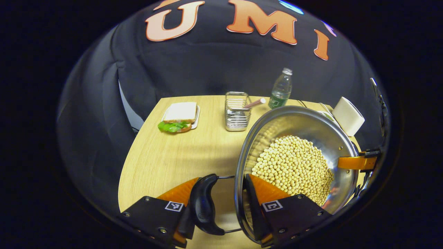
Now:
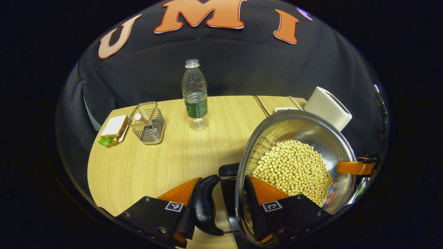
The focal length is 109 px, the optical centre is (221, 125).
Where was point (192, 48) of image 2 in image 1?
[257, 53]
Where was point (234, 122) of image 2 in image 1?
hidden
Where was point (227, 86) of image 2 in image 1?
hidden
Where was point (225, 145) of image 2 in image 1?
hidden
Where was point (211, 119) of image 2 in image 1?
hidden
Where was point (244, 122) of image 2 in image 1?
hidden
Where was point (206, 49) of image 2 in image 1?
[268, 56]
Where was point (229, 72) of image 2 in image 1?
hidden
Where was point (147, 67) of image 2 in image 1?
[210, 60]
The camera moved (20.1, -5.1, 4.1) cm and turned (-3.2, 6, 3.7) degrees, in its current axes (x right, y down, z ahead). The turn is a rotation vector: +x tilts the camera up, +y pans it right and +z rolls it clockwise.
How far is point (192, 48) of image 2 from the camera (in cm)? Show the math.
Same point in image 1: (257, 53)
Lens distortion: too large to triangulate
Depth ≈ 30.2 cm
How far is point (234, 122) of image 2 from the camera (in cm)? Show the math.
Same point in image 1: hidden, so can't triangulate
Depth ≈ 33.0 cm
